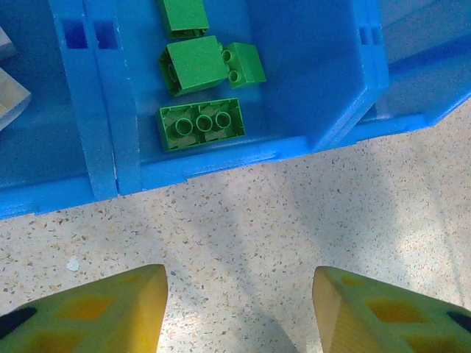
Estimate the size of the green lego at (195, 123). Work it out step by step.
Physical size: about 6.5 cm
Endpoints: (159, 131), (242, 115)
Apparent size = sqrt((242 - 159)^2 + (131 - 115)^2) = 85 px
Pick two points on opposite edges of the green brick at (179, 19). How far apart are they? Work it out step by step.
Physical size: about 3.4 cm
Endpoints: (162, 19), (207, 19)
Apparent size = 207 - 162 = 45 px
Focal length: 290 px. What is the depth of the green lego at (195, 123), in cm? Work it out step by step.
Distance from the camera = focal length * physical size / apparent size = 290 * 6.5 / 85 = 22.2 cm
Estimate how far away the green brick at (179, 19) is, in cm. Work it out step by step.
Distance from the camera = focal length * physical size / apparent size = 290 * 3.4 / 45 = 21.9 cm
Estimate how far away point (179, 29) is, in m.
0.215
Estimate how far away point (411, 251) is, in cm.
36.3
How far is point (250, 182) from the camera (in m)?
0.262
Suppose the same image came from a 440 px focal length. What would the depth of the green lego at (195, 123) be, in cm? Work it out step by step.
Distance from the camera = focal length * physical size / apparent size = 440 * 6.5 / 85 = 33.6 cm
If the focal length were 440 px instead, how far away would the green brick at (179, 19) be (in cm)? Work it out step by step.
Distance from the camera = focal length * physical size / apparent size = 440 * 3.4 / 45 = 33.2 cm
